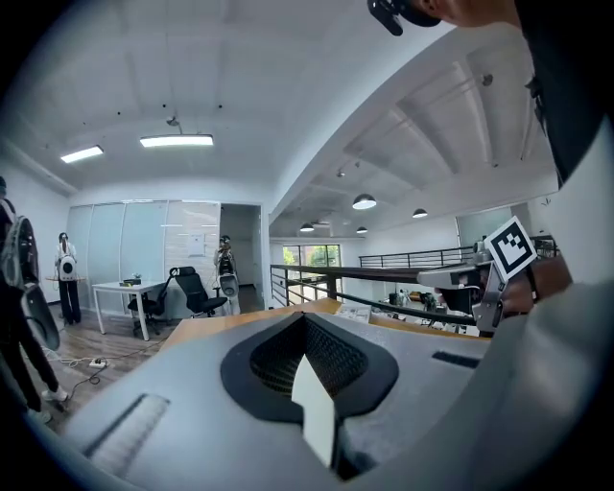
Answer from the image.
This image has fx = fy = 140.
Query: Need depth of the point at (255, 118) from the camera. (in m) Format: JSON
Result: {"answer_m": 2.115}
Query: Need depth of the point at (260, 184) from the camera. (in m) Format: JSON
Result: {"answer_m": 3.187}
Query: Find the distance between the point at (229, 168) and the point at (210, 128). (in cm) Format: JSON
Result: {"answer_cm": 98.7}
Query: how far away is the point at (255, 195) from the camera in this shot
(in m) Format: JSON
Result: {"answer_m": 3.117}
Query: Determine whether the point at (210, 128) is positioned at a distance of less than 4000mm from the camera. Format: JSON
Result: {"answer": true}
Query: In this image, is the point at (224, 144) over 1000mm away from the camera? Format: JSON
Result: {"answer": true}
